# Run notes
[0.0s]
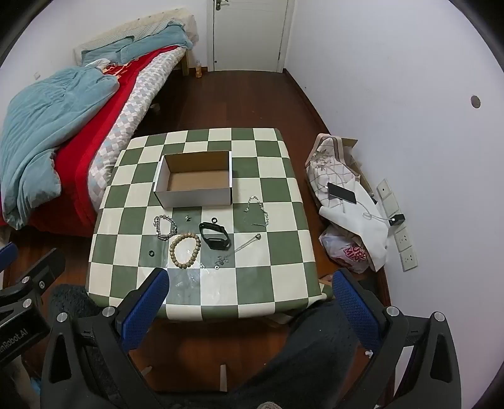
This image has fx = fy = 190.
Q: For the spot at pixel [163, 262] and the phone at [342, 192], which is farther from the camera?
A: phone at [342, 192]
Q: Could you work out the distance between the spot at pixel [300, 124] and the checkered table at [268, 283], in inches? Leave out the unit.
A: 54
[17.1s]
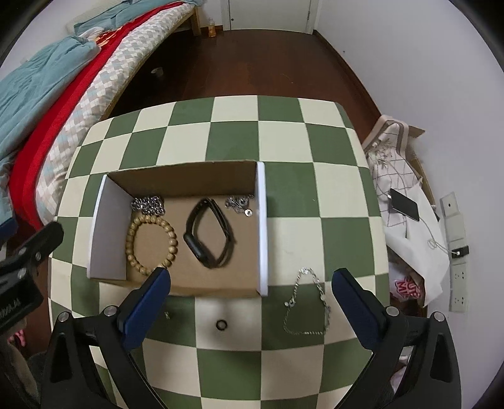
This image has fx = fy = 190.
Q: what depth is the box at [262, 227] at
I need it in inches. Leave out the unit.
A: 6
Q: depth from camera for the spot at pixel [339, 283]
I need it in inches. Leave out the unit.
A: 4
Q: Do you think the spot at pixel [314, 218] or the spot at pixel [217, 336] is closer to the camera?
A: spot at pixel [217, 336]
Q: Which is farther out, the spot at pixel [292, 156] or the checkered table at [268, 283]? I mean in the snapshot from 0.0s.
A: spot at pixel [292, 156]
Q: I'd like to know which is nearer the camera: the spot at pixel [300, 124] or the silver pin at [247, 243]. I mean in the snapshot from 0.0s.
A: silver pin at [247, 243]
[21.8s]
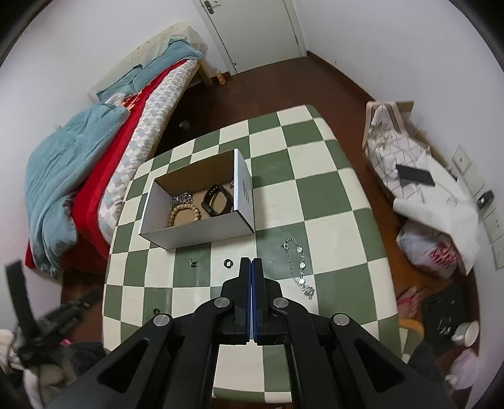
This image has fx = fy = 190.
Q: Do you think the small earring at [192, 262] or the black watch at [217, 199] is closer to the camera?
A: small earring
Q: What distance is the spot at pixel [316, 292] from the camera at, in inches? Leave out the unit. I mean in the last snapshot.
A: 9
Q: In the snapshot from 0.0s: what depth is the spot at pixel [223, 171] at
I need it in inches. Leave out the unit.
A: 20
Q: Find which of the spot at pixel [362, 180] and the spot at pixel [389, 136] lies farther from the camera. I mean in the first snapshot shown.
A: spot at pixel [362, 180]
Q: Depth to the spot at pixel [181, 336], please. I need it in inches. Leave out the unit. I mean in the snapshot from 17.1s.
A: 7
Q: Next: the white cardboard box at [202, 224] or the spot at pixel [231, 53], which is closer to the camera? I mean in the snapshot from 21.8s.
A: white cardboard box at [202, 224]
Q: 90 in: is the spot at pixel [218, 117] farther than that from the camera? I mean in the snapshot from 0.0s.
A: nope
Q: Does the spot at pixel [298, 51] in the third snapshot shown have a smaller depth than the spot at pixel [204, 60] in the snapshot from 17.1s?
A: nope
